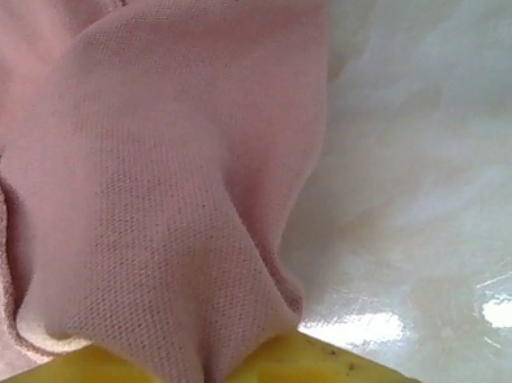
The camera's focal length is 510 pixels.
- My fingers vs the shirt @ <155, 214>: how far apart, left to right? No need to be exact.
- left: 1 centimeter
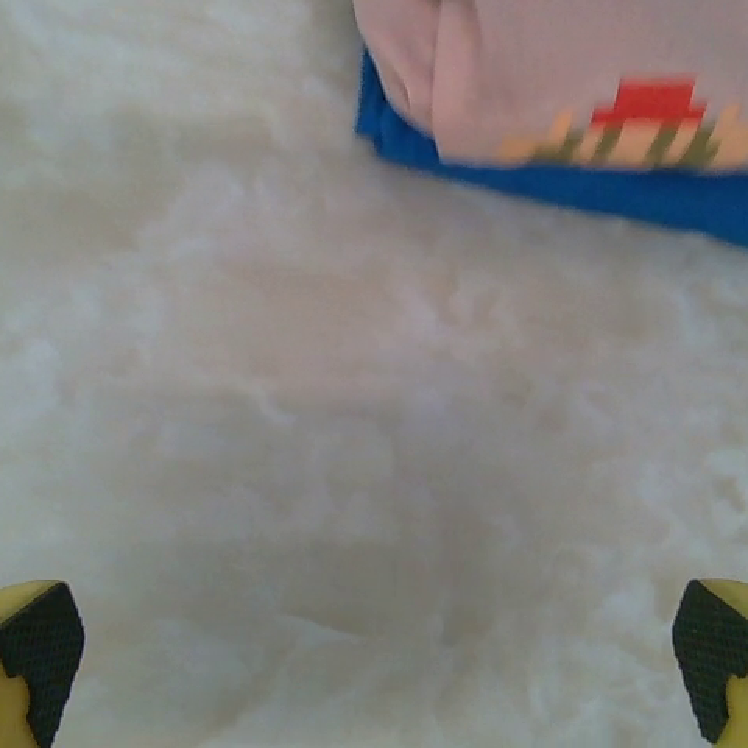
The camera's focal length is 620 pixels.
- My fingers vs the pink t-shirt @ <627, 70>: how far apart, left to right?
[A] left: 8 centimeters
[B] right: 8 centimeters
- B
